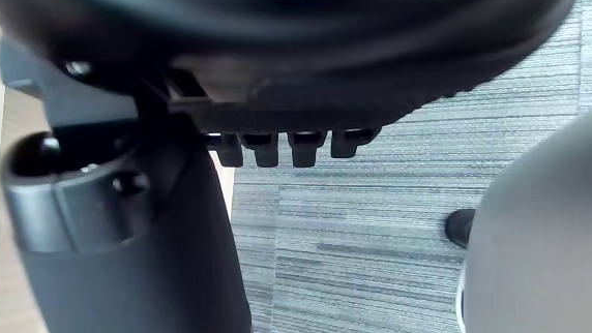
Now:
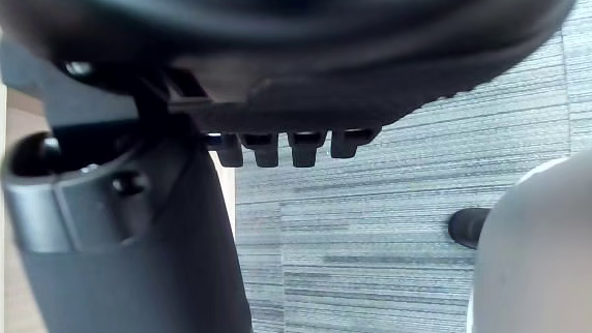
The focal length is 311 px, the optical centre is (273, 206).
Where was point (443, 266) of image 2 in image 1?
[435, 263]
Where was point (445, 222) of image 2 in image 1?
[442, 221]
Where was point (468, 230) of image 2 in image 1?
[464, 230]
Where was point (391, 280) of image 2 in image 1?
[383, 273]
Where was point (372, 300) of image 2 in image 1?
[361, 291]
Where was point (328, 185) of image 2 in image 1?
[330, 173]
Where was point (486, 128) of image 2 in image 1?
[494, 131]
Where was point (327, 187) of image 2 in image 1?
[329, 175]
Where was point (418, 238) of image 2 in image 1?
[414, 234]
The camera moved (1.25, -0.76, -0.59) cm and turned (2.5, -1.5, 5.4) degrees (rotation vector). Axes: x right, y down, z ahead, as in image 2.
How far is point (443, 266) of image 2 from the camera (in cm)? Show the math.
Same point in image 1: (435, 263)
Lens distortion: small
Corrected for the turn = (435, 263) rotated by (-2.5, 1.5, -5.4) degrees = (452, 262)
Shift in x = 452 - 443 = 9 px, too small to triangulate
Estimated depth ≈ 53.9 cm
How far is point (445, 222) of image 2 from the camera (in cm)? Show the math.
Same point in image 1: (442, 221)
Lens distortion: small
Corrected for the turn = (442, 221) rotated by (-2.5, 1.5, -5.4) degrees = (454, 218)
Shift in x = 454 - 445 = 9 px, too small to triangulate
Estimated depth ≈ 54.1 cm
